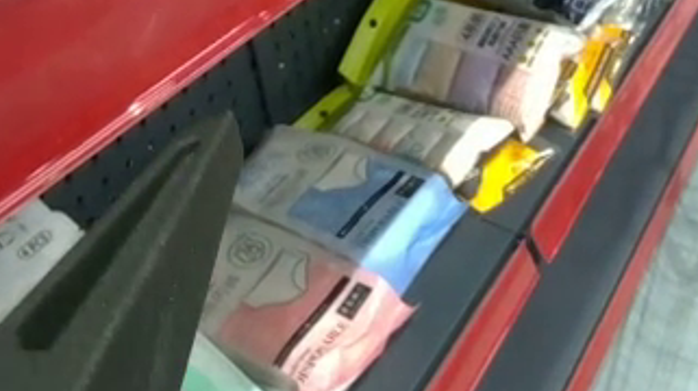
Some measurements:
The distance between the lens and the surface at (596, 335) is 0.985 metres.
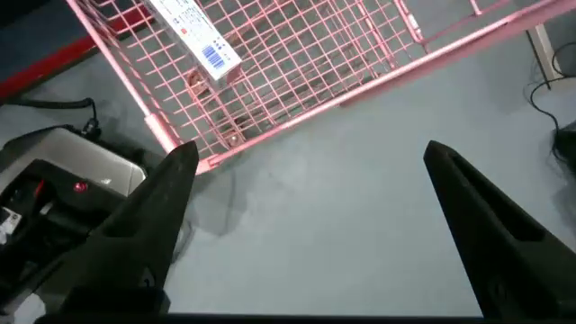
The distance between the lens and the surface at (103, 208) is 0.813 metres.
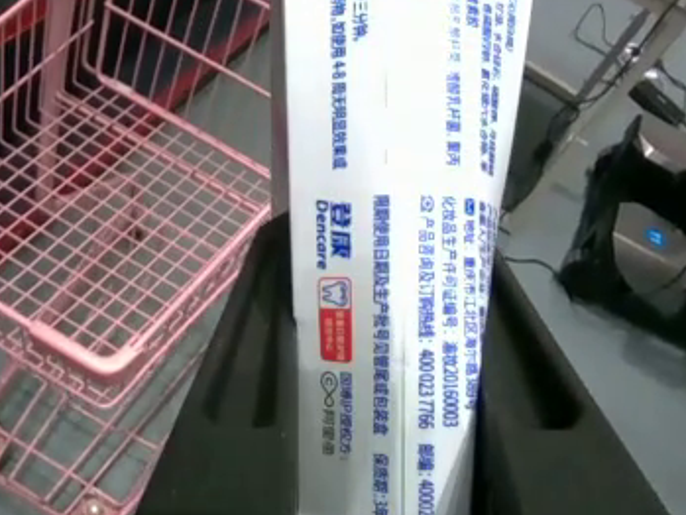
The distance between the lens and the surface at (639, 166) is 1.714 metres.
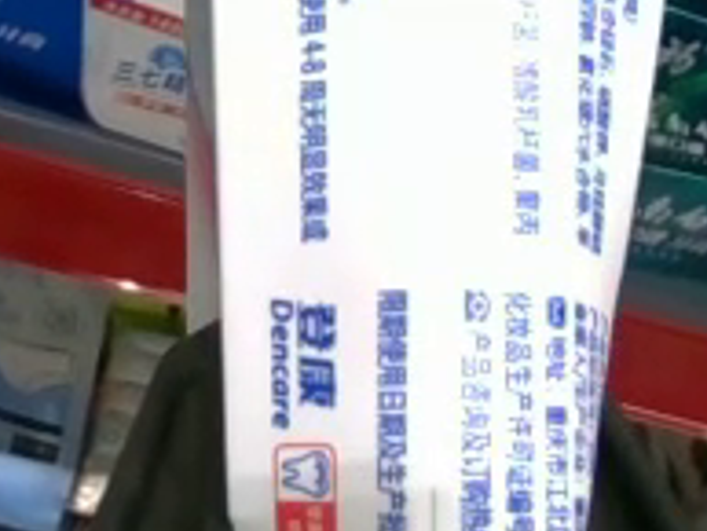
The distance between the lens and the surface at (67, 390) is 0.753 metres.
